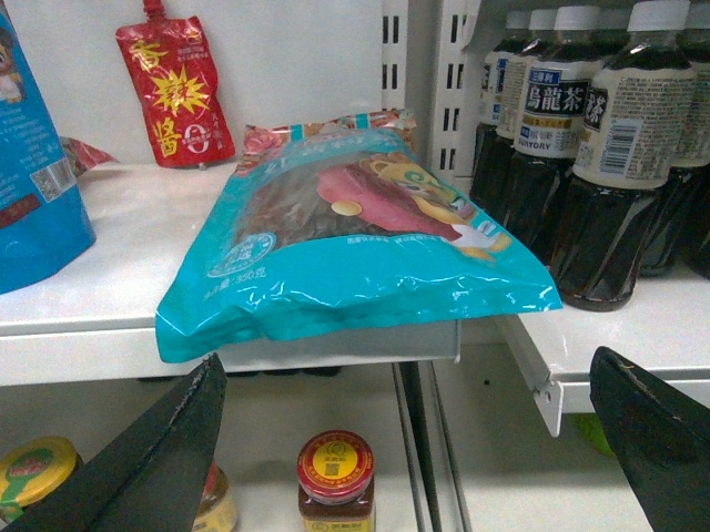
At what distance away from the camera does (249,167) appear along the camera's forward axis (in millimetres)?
459

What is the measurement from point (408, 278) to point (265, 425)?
1.430 ft

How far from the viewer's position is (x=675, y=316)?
0.342 metres

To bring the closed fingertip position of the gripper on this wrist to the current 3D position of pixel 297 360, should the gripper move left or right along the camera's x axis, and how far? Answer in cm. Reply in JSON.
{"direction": "left", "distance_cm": 4.7}

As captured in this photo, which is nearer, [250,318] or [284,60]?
[250,318]

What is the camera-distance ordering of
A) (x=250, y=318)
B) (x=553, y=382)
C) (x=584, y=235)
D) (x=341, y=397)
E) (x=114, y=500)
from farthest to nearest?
(x=341, y=397), (x=584, y=235), (x=553, y=382), (x=250, y=318), (x=114, y=500)

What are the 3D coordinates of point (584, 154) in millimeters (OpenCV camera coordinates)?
(154, -87, 311)

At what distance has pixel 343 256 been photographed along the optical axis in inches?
9.52

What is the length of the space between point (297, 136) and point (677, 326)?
0.417 m

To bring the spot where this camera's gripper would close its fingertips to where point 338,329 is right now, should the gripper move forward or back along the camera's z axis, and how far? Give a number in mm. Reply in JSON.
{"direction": "forward", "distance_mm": 130}

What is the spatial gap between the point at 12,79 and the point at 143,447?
33.6cm

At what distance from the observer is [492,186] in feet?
1.577

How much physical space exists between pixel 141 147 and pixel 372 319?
443mm

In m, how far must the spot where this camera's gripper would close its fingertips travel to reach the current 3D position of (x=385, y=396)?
0.561

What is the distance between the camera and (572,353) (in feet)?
1.004

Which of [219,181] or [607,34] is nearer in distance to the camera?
[607,34]

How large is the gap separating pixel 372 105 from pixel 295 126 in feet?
0.313

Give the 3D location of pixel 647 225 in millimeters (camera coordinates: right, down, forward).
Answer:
(201, -38, 315)

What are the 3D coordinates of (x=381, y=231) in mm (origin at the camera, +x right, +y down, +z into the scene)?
(9, -27, 258)

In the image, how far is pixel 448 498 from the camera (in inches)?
19.38

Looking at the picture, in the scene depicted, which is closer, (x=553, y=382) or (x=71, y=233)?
(x=553, y=382)

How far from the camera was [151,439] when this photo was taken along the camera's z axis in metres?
0.072

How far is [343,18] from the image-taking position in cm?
48.6

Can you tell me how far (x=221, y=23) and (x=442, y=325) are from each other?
0.422 m

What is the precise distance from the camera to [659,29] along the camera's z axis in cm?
25.9

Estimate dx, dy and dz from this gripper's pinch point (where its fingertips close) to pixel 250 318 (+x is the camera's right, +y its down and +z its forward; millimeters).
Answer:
(-68, -2, 127)

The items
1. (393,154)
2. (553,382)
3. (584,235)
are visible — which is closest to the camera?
(553,382)
